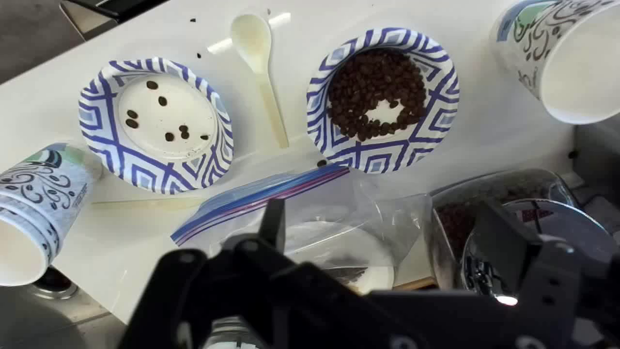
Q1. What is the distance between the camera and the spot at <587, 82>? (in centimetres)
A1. 25.9

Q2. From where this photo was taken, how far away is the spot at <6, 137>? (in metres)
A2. 0.387

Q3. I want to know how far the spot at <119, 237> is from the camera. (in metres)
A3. 0.479

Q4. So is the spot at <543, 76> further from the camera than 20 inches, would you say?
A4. no

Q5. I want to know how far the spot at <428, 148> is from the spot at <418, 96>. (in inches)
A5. 2.2

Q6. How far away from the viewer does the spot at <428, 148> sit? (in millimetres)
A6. 371

